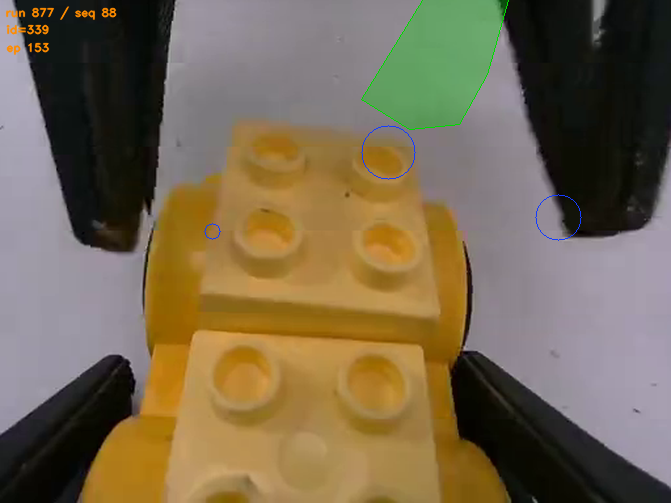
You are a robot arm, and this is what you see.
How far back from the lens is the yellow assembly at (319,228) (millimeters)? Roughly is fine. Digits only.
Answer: 75
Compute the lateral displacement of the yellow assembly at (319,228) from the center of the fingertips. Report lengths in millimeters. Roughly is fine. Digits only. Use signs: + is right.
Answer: 3
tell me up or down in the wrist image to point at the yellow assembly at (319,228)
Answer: up
